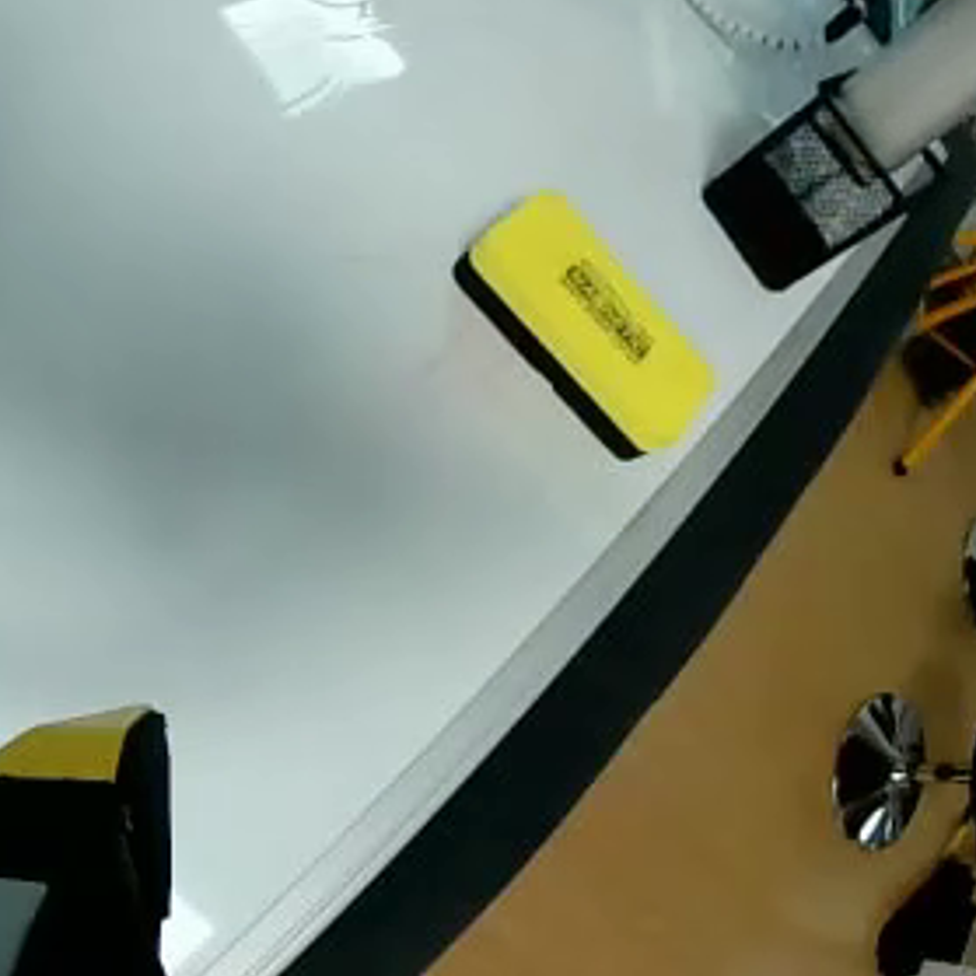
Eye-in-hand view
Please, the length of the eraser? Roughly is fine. My estimate is 0.11 m.
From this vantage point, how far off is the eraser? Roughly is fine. About 0.28 m.
